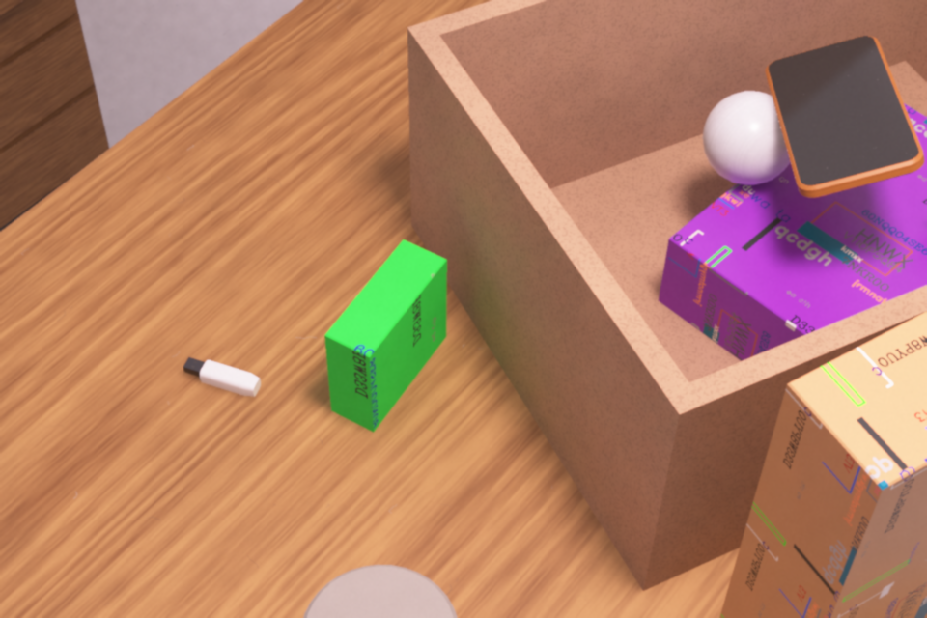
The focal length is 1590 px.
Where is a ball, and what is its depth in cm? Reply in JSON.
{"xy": [745, 139], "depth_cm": 94.3}
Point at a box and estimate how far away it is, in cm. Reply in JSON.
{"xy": [387, 335], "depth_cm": 89.4}
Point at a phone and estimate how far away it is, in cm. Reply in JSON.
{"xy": [842, 117], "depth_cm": 90.8}
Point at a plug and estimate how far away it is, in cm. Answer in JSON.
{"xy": [223, 377], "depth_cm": 95.2}
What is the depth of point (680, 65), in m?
1.030
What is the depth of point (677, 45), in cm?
101.4
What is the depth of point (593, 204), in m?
1.054
